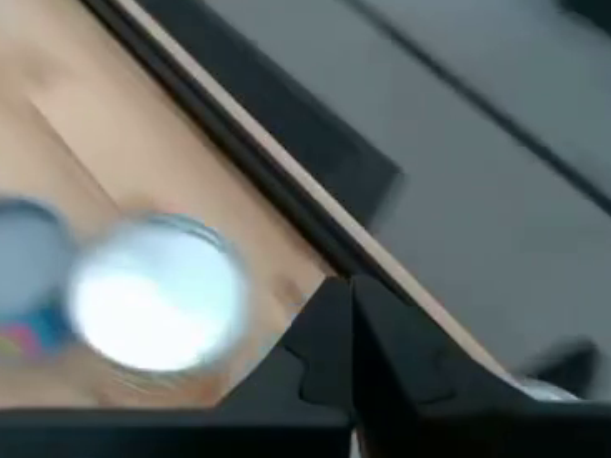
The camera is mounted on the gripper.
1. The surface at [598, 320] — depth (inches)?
50.4 in
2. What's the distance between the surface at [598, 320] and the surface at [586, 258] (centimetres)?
17.4 cm
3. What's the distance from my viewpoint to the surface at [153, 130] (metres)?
0.457 m
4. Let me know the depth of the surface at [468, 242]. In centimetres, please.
133.2 cm
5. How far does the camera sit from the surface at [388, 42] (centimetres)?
171.9 cm
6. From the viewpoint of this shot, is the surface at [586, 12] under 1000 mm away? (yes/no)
no
